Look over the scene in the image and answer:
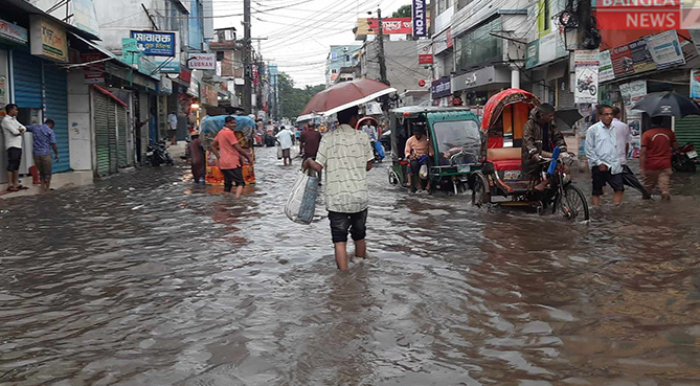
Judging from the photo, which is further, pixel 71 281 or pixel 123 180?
pixel 123 180

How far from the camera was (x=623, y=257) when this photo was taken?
287 inches

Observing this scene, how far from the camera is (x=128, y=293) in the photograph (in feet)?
20.4

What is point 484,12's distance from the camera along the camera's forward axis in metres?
33.9

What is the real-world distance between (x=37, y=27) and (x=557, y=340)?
1503 centimetres

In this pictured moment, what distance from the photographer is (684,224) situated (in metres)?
9.43

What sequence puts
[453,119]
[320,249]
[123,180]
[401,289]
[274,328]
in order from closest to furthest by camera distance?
[274,328]
[401,289]
[320,249]
[453,119]
[123,180]

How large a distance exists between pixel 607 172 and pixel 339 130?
5.24m

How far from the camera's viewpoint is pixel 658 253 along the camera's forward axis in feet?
24.6

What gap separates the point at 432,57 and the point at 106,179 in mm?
32261

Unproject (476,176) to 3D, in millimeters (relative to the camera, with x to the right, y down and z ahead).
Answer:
(2222, -294, 12157)

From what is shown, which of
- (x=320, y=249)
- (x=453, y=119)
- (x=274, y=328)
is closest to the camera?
(x=274, y=328)

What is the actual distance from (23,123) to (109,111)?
18.8 feet

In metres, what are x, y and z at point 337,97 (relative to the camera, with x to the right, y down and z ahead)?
(-0.13, -0.98, 7.17)

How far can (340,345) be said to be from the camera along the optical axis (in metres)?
4.62

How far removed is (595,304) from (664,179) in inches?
272

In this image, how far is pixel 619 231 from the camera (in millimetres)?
8964

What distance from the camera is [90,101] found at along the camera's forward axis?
836 inches

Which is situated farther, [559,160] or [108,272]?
[559,160]

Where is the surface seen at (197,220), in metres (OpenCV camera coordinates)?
(-2.43, 0.43, 11.08)

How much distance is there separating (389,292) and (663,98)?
9.24 metres

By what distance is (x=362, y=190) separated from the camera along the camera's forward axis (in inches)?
271

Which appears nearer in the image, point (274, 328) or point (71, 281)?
point (274, 328)
